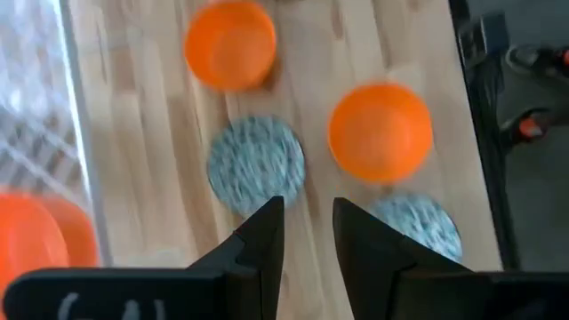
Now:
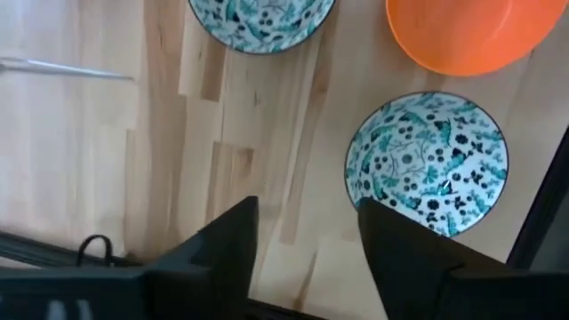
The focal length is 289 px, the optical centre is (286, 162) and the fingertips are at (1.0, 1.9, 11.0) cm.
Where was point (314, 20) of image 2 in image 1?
[296, 179]
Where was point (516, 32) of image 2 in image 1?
[417, 143]
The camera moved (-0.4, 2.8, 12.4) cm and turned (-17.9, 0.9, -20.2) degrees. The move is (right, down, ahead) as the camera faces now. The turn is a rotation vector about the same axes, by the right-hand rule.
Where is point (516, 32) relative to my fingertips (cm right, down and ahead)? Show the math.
Match in image 1: (417, 143)
Lens distortion: small
Corrected for the turn = (417, 143) rotated by (17.9, -0.9, 20.2) degrees = (432, 99)
Disparity in x = 432 − 516 = -84 px
Pixels from centre = 432 − 286 = 146 px
Depth = (focal length × move right − pixels from centre × move ahead) ÷ disparity = (289 × (-0.4) − 146 × 12.4) ÷ (-84) = (-115.6 − 1810.4) ÷ (-84) = -1926 ÷ (-84) = 22.9 cm
Right of the camera ≈ 18.4 cm
Down from the camera ≈ -10.5 cm
Offset = (right, down, depth) − fingertips = (18.4, -10.5, 22.9) − (1.0, 1.9, 11.0) = (17.4, -12.4, 11.9) cm
Is that point where the fingertips would close? no
